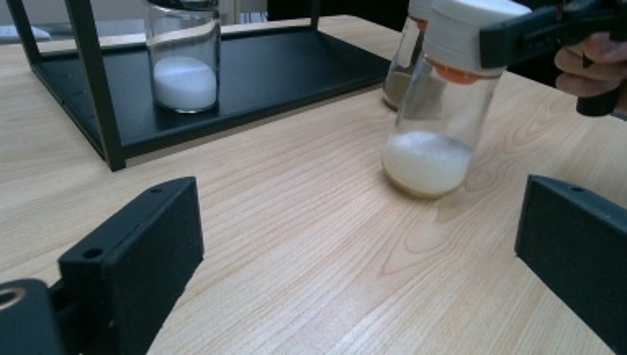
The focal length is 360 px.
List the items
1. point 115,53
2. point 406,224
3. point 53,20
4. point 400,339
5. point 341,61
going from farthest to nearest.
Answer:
point 53,20
point 341,61
point 115,53
point 406,224
point 400,339

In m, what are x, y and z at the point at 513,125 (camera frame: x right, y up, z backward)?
(0.242, 0.064, -0.422)

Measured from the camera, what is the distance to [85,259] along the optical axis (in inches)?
2.40

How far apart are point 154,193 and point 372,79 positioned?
392 mm

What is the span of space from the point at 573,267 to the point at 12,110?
1.227 ft

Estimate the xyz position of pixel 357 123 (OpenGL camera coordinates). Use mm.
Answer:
(45, 55, -359)

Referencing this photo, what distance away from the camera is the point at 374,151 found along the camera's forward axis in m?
0.320

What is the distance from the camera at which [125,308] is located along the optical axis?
2.57 inches

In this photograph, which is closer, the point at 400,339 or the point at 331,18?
the point at 400,339

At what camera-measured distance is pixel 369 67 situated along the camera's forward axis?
0.473m

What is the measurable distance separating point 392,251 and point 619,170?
315 millimetres

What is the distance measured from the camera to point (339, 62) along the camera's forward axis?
1.548ft

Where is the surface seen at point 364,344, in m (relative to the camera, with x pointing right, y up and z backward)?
(0.024, -0.080, -0.171)

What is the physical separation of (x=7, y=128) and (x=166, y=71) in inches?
4.81

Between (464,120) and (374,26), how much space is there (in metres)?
0.571

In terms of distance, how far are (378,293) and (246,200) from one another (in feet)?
0.342

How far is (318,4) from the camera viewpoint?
55.7 cm

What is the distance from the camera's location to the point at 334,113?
1.213ft

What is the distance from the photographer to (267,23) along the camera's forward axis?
63.7 centimetres

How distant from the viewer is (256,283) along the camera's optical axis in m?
0.188

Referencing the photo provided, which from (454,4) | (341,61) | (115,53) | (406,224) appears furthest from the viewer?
(341,61)

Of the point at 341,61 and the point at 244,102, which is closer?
the point at 244,102

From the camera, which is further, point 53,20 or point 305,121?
point 53,20
